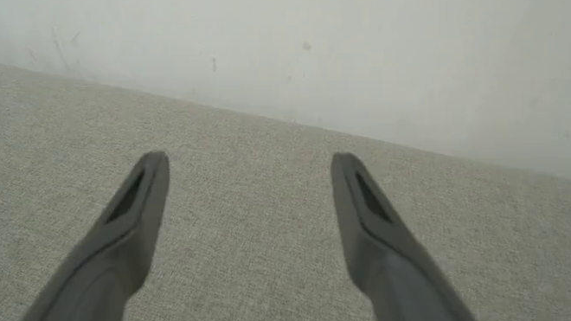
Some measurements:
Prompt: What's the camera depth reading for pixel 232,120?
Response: 17.4 inches

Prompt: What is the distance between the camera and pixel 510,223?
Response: 13.6 inches

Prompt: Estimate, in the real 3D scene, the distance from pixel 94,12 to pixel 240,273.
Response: 19.4 inches

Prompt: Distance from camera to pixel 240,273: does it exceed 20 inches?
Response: no

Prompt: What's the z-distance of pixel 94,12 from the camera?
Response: 23.0 inches

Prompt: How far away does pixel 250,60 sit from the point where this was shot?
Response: 22.0 inches

